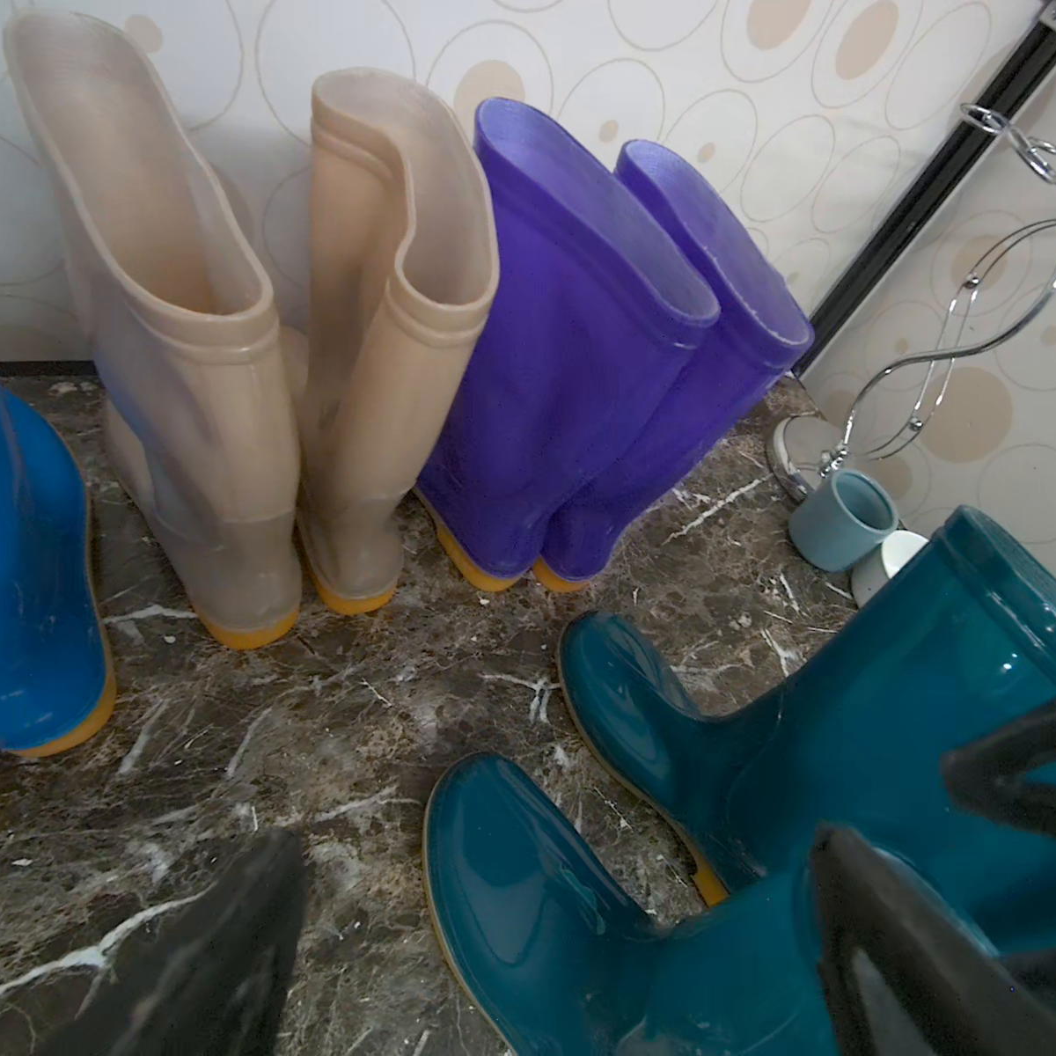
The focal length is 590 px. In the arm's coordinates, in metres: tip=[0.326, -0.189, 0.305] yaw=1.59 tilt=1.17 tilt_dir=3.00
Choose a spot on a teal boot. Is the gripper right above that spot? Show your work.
Teal boot: at (975, 640)
Spot straight below the gripper: (363, 976)
Gap right in the picture ~ 0.207 m
Gap up in the picture ~ 0.098 m
Picture right, in the arm's axes = (cos(yaw), sin(yaw)) = (cos(1.59), sin(1.59)) = (-0.019, 1.000)
Picture up, in the arm's axes = (-sin(yaw), cos(yaw)) = (-1.000, -0.019)
Move = gap right * picture right + gap up * picture up = 0.207 * (-0.019, 1.000) + 0.098 * (-1.000, -0.019) = (-0.102, 0.205) m
Target = tip + move = (0.326, -0.189) + (-0.102, 0.205) = (0.224, 0.016) m
Distance to move = sqrt((-0.102)**2 + 0.205**2) = 0.229 m
Lined up (within 0.02 m)? 0.229 >= 0.02, so no
